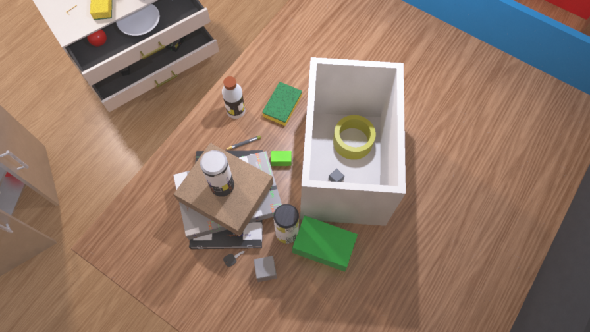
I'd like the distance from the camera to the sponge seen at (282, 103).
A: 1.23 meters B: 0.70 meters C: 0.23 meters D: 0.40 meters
A
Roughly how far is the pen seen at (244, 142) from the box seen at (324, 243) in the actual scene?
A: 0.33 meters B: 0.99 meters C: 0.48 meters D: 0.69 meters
A
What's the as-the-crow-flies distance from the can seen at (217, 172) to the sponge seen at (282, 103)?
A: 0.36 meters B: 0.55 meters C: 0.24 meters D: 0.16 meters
A
